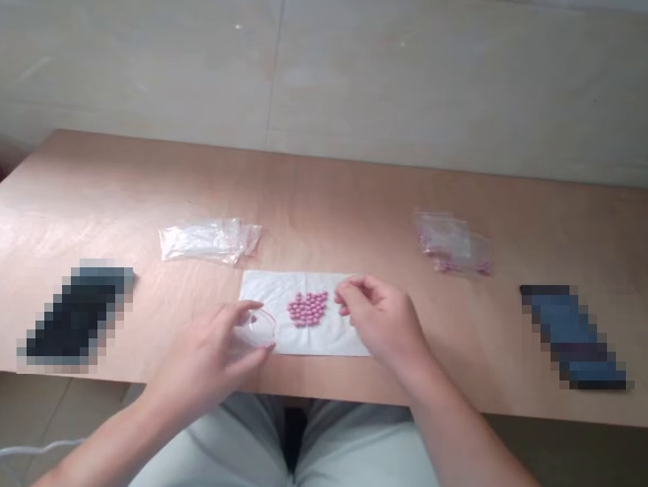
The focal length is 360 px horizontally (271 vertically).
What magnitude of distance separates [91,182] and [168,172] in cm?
12.5

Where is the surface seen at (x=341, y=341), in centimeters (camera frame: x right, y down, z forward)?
(1.9, 15.5, 47.3)

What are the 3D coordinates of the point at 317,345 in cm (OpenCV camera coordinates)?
(-1.0, 15.9, 46.5)

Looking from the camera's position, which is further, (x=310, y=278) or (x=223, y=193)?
(x=223, y=193)

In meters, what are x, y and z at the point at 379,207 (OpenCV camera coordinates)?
(0.094, -0.084, 0.631)

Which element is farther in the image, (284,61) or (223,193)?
(223,193)

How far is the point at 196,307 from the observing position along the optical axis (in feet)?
1.518

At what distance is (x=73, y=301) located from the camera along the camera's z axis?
41.4 cm

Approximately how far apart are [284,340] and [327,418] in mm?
146

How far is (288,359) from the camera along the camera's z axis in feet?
1.465

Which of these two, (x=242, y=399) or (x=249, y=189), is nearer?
(x=242, y=399)

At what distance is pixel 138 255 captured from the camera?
48.8 cm

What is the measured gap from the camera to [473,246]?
590 millimetres

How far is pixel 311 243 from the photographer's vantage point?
556 millimetres

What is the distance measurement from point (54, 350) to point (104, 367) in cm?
5.8

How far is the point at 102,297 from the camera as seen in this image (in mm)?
423

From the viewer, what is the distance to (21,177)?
53.3 centimetres

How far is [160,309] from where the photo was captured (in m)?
0.450

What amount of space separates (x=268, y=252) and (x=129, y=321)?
21.1cm

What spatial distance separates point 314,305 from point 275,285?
61 mm

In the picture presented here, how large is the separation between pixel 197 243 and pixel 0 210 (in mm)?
303
